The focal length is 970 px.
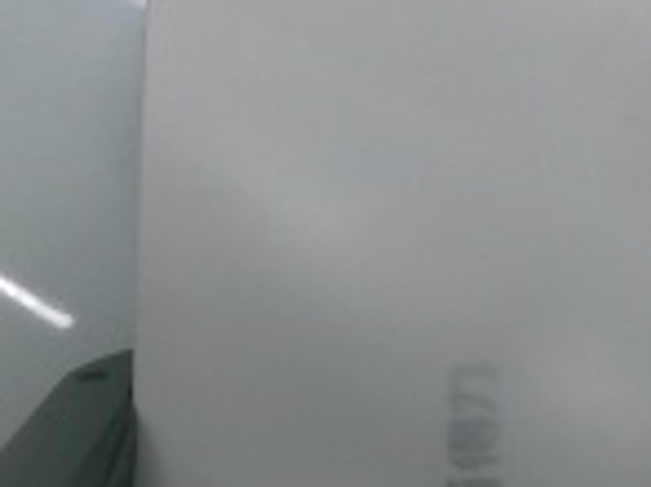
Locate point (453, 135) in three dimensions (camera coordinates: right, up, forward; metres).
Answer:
(0.011, 0.009, 0.085)

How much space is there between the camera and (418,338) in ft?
0.27

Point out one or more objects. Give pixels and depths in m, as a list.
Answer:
- eraser [462,374]: 0.080 m

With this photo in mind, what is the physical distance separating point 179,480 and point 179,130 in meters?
0.03

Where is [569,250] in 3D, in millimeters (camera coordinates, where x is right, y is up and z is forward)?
(21, -1, 82)

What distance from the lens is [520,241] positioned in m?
0.08

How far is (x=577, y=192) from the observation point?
0.08 m

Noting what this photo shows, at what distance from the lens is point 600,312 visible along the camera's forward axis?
81 millimetres

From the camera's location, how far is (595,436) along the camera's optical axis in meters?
0.08

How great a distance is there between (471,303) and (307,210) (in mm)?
16

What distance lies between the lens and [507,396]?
8.0cm

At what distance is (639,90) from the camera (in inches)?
3.36

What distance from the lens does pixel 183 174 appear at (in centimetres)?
8.7

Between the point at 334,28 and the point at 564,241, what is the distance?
0.03 meters

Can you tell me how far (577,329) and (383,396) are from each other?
18 millimetres
